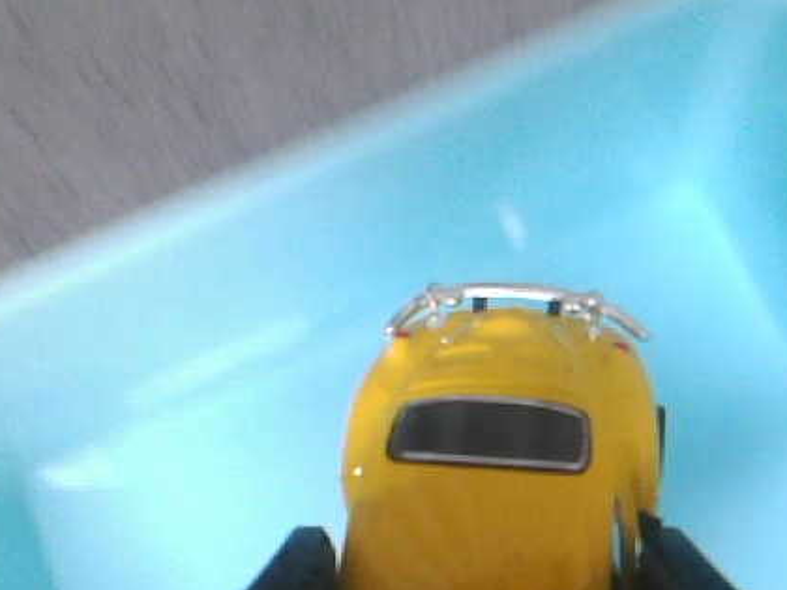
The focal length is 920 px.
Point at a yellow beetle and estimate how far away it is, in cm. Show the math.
Location: (503, 463)
Endpoints: (342, 571), (629, 587)
Apparent size = √((629 - 342)² + (587 - 571)²) = 287 px
Physical size ≈ 3.3 cm
Depth = focal length · physical size / apparent size = 920 · 3.3 / 287 = 10.6 cm
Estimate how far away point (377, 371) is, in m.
0.125
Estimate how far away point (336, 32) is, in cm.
27.7
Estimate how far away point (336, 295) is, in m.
0.236
